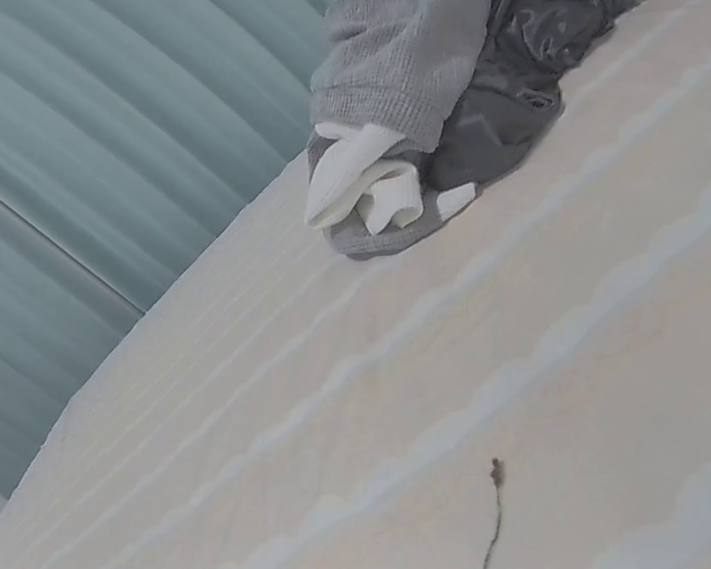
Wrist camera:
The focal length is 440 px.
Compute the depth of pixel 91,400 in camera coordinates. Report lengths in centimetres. 86.9
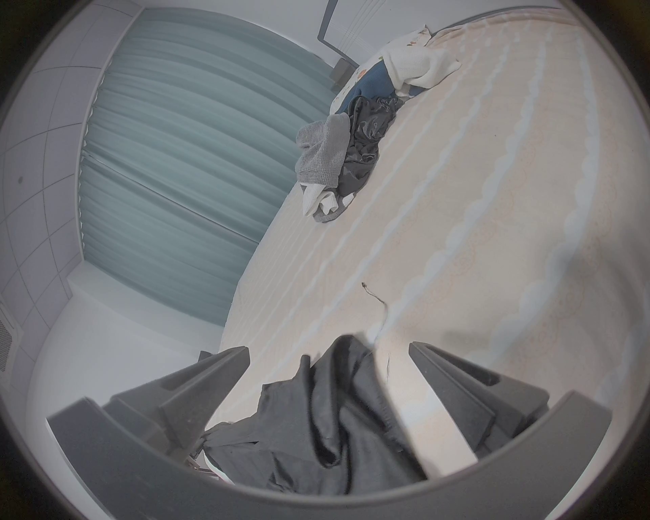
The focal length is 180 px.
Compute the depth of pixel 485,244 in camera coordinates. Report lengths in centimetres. 10.1
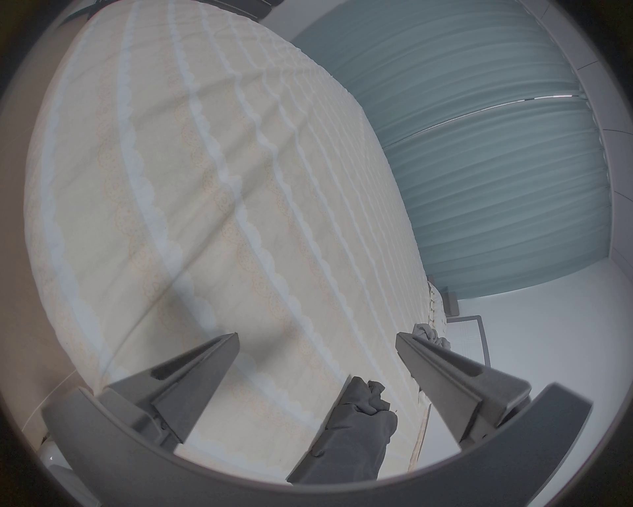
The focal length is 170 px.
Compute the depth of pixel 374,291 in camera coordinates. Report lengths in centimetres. 35.0
